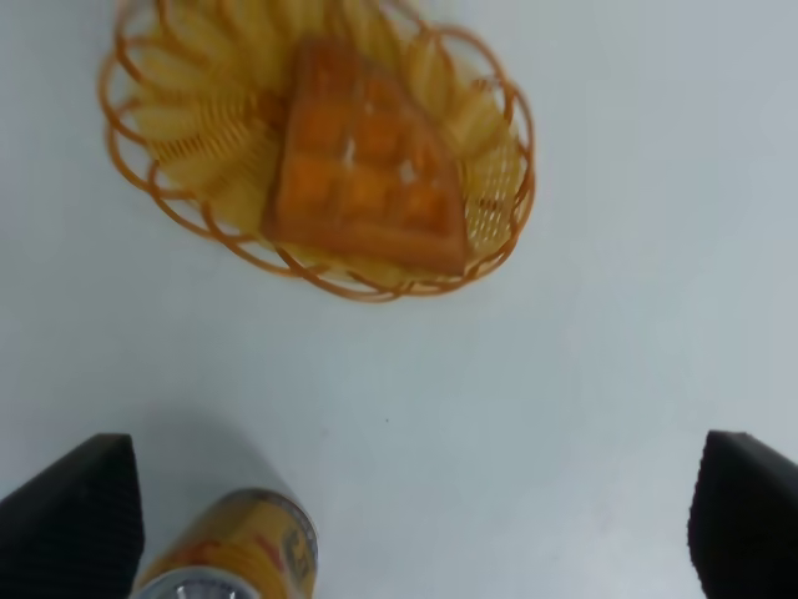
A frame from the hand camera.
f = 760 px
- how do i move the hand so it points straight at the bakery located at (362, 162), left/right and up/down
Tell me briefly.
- Approximately 12 mm to the left and 4 mm up.
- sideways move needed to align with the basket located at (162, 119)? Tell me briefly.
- Something like 102 mm to the left.
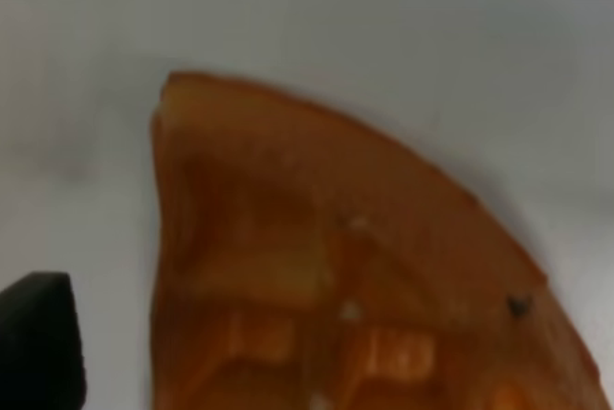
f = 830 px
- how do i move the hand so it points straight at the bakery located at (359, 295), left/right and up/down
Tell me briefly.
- Approximately 8 mm to the left and 5 mm up.
